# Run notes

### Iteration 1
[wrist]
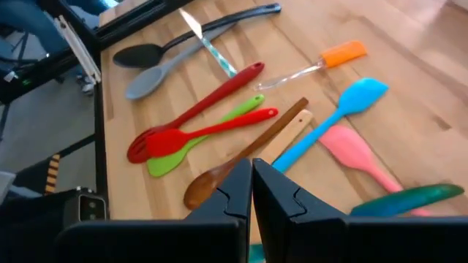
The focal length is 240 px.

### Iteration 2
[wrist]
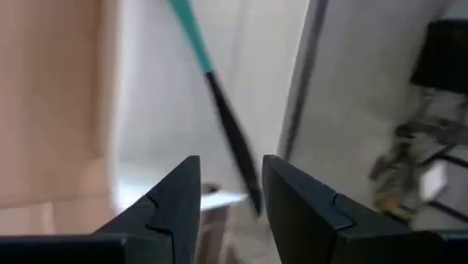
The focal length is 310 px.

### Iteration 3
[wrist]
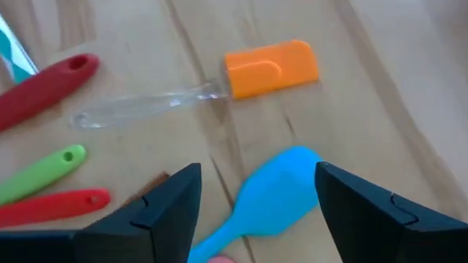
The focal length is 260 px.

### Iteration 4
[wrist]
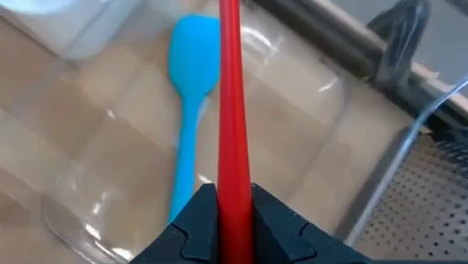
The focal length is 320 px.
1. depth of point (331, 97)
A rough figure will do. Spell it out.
Twenty-seven centimetres.
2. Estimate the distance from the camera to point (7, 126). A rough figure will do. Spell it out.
Twenty-one centimetres.
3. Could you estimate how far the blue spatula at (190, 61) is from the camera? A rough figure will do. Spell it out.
Twenty-four centimetres.
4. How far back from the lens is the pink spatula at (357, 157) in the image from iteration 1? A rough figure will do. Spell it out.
Twenty-eight centimetres.
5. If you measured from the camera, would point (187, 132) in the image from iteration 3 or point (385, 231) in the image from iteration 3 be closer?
Point (385, 231) in the image from iteration 3.
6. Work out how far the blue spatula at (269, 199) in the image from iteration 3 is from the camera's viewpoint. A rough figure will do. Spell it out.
Sixteen centimetres.
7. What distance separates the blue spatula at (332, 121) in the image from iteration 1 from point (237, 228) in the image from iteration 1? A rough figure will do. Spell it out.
Thirty-one centimetres.
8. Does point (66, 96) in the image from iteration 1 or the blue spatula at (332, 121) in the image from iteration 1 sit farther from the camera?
Point (66, 96) in the image from iteration 1.
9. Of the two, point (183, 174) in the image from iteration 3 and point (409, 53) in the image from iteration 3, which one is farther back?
Point (409, 53) in the image from iteration 3.
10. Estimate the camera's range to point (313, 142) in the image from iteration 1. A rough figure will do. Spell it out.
Thirty-one centimetres.
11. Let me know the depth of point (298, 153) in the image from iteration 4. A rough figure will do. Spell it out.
Twenty-five centimetres.
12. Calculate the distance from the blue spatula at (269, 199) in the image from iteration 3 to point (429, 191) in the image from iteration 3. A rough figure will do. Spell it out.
Ten centimetres.
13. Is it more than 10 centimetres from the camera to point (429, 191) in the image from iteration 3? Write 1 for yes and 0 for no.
1
